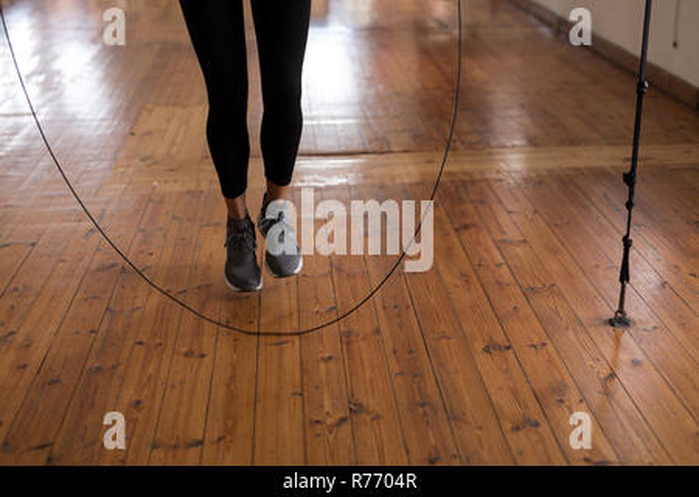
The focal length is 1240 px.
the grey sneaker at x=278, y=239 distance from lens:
309cm
